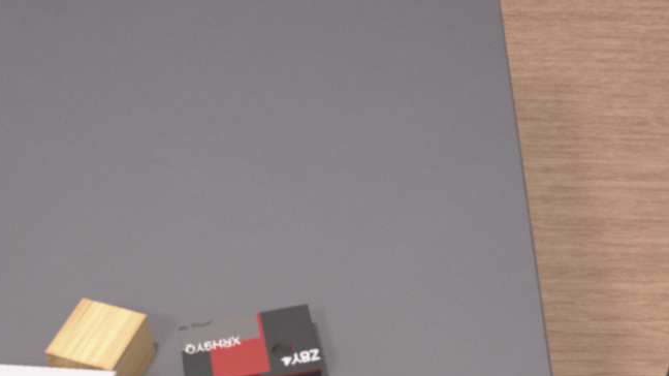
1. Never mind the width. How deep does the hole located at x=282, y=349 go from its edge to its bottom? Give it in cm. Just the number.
0.4
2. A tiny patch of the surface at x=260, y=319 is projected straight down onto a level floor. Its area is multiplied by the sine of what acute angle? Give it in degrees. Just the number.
90
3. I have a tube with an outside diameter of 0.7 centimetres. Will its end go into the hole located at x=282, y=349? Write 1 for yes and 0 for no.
1
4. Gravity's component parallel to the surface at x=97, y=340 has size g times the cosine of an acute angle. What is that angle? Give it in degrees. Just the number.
90
